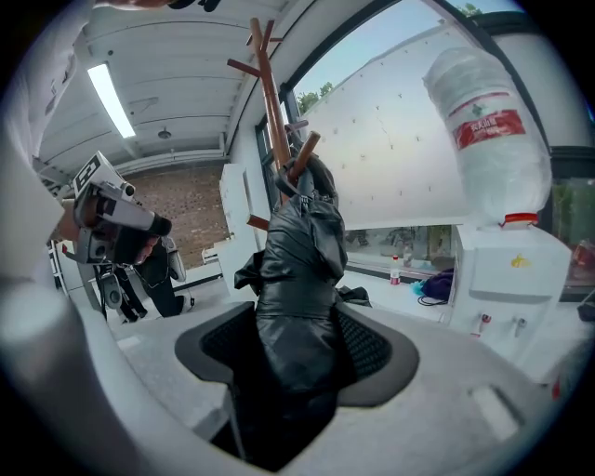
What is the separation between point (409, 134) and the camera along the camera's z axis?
601 mm

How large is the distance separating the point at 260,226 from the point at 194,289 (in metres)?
2.924

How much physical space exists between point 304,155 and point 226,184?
7.014 feet

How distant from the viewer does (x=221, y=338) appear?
0.217ft

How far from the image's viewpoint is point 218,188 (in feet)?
8.911

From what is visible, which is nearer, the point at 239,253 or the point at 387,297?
the point at 387,297

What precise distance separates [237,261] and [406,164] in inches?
84.93

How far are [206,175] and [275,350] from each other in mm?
3401

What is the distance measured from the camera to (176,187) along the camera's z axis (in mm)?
2274

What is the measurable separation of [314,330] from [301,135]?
5.660ft

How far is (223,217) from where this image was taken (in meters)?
2.798

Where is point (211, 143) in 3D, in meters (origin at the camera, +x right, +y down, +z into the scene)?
(-1.792, -1.972, 2.446)

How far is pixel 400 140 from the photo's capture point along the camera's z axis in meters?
0.663

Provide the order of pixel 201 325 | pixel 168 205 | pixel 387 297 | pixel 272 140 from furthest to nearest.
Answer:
1. pixel 168 205
2. pixel 387 297
3. pixel 272 140
4. pixel 201 325

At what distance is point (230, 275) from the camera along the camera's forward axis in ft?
6.215

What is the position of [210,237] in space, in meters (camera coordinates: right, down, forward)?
(-1.748, 0.049, 2.662)

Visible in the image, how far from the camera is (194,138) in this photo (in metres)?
2.110

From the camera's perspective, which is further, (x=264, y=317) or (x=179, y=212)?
(x=179, y=212)

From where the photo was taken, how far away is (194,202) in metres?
2.487

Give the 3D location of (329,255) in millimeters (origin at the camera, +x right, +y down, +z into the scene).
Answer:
(27, 16, 106)

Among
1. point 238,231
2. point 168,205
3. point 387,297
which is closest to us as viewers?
point 387,297

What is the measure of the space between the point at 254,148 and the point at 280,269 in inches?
98.88

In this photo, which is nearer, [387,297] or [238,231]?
[387,297]
